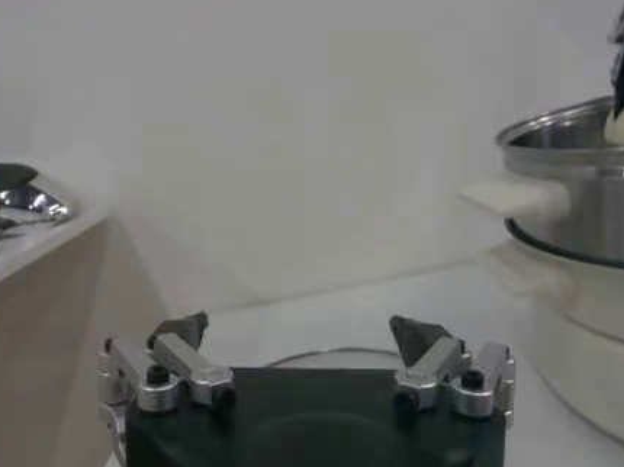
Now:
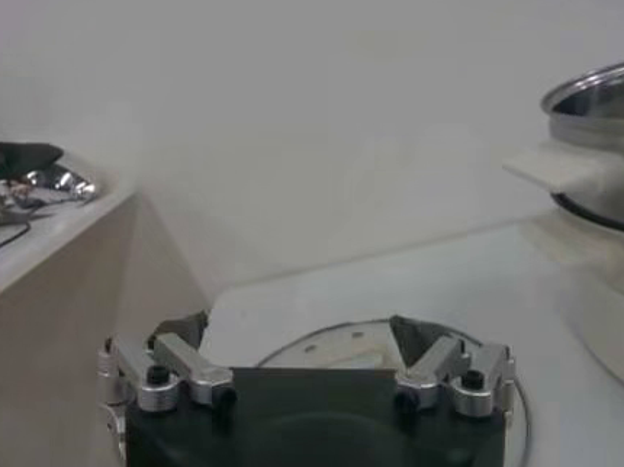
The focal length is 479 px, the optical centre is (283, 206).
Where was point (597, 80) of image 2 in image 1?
[548, 121]
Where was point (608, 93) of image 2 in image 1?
[560, 134]
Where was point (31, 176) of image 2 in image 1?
[3, 195]
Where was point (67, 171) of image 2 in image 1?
[41, 193]
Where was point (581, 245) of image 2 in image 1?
[530, 272]
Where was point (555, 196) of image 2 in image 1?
[507, 225]
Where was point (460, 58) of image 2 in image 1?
[429, 98]
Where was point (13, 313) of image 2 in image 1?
out of view
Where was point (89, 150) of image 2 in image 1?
[65, 173]
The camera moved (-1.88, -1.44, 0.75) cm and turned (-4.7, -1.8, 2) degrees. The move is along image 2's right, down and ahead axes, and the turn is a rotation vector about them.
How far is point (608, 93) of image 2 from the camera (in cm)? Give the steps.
In image 1: (560, 134)
Lens distortion: small
With the camera's turn undone = (560, 134) rotated by (4.7, 1.8, -2) degrees = (582, 81)
Disparity in x = 582 - 608 = -26 px
Pixels from centre = 582 - 283 = 299 px
Depth = (focal length * move right - pixels from centre * move ahead) / disparity = (479 * (-1.88) - 299 * 0.75) / (-26) = (-900.52 - 224.25) / (-26) = -1124.77 / (-26) = 43.3 cm
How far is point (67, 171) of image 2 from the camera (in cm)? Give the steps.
In image 1: (41, 193)
Lens distortion: small
With the camera's turn undone = (41, 193) rotated by (4.7, 1.8, -2) degrees = (58, 162)
Disparity in x = 58 - 67 = -9 px, too small to triangulate
Estimated depth: about 68.2 cm
